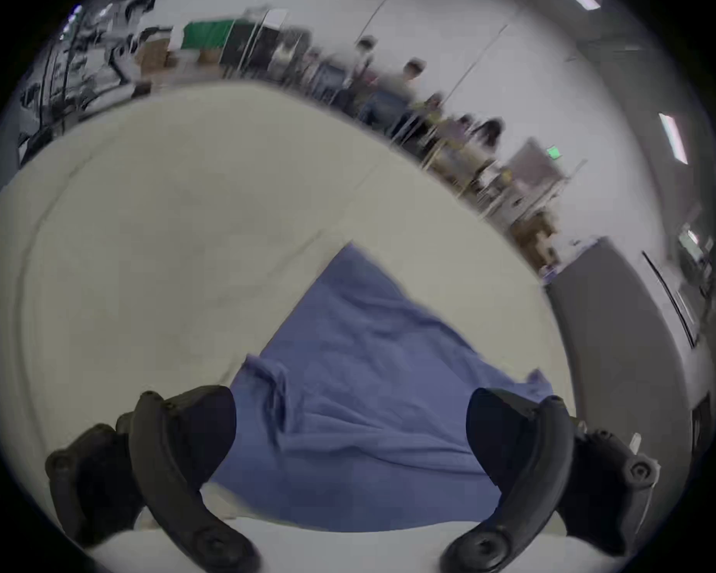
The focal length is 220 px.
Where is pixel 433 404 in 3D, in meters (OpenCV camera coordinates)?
(0.113, 0.174, 0.283)

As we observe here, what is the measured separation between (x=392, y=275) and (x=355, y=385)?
228 millimetres

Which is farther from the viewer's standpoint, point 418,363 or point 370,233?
point 370,233

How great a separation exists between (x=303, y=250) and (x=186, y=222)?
194mm

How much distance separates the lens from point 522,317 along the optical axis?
0.688m

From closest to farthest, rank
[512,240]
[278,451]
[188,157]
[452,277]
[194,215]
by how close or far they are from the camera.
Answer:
[278,451]
[194,215]
[188,157]
[452,277]
[512,240]

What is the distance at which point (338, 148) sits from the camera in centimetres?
77.1

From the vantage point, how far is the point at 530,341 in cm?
61.0

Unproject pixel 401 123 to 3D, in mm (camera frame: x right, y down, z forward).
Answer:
(548, -2011, 2203)

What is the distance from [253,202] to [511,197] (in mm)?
3193

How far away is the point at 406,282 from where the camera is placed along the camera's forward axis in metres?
0.427

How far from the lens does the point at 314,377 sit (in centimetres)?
23.2

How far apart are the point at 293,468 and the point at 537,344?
2.912 feet

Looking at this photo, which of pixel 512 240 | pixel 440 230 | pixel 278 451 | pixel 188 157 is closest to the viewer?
pixel 278 451

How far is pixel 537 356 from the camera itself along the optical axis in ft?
1.897

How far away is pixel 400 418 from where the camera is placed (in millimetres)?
249

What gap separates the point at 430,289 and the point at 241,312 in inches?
14.43

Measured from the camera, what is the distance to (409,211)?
67.7cm

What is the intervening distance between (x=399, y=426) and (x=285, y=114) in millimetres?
1272

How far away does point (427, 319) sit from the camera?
37.0 centimetres

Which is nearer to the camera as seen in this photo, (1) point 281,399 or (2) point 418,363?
(1) point 281,399

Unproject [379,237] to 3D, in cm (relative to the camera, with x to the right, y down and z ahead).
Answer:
(4.9, -11.0, 48.1)

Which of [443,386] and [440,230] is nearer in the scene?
[443,386]
